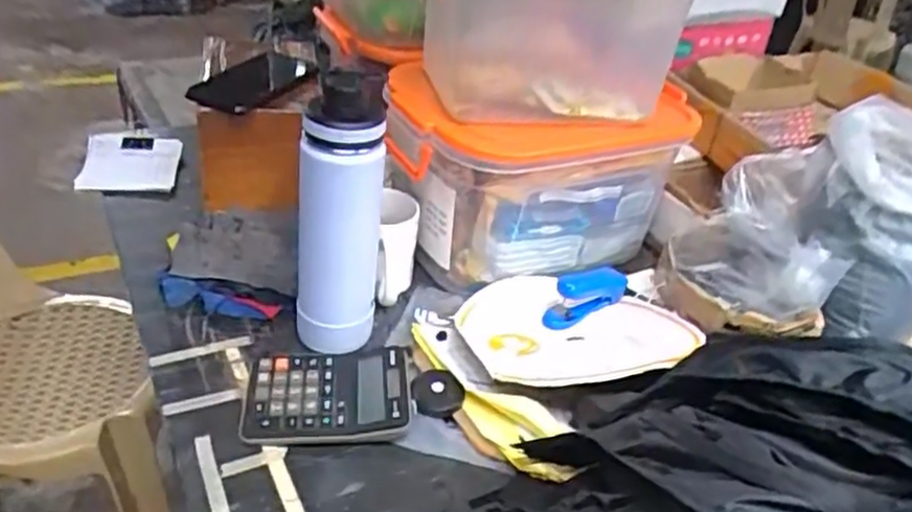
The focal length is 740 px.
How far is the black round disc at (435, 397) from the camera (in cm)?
68.2
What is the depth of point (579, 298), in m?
0.780
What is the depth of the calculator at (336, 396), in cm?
66.9
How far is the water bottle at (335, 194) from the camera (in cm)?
68.4
